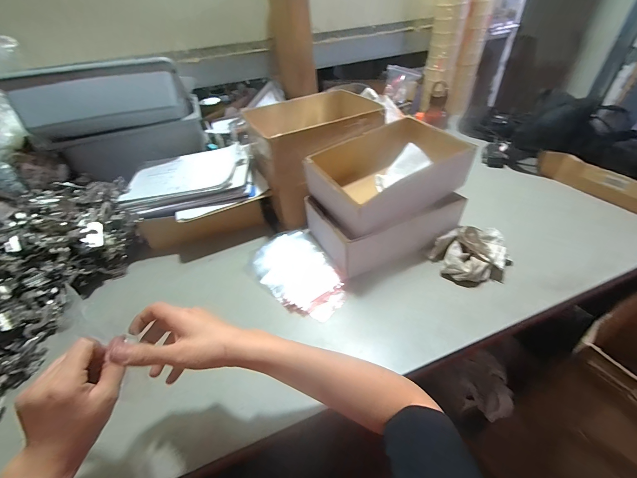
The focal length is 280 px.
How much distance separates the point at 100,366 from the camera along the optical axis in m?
0.306

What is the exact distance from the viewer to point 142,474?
1.197ft

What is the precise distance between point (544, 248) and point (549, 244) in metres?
0.017

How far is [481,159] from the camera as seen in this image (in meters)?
0.913

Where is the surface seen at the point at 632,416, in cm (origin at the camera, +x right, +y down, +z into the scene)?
(56.9, 32.3, 50.2)

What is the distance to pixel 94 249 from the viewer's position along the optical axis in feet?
1.968

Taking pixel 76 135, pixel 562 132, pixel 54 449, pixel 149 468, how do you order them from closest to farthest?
pixel 54 449 → pixel 149 468 → pixel 76 135 → pixel 562 132

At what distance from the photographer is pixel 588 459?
2.108ft

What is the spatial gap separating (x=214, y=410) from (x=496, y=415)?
782mm

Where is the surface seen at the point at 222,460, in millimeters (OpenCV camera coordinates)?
(-131, 302, 378)

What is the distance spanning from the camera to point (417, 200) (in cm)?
56.5

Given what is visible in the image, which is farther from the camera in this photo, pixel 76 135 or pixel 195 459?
pixel 76 135

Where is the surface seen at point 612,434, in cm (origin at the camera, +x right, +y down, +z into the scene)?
(59.4, 39.4, 56.0)

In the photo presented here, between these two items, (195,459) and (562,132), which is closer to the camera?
(195,459)

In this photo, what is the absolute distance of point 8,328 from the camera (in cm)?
48.3

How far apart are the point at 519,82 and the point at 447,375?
2357 millimetres

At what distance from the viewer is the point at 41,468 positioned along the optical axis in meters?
0.261

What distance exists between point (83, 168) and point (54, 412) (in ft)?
2.385

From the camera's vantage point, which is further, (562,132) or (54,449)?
(562,132)

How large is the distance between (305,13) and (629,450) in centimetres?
121.0

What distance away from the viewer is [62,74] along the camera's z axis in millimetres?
646

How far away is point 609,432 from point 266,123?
1034 millimetres

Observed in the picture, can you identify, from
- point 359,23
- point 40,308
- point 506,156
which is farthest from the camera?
point 359,23
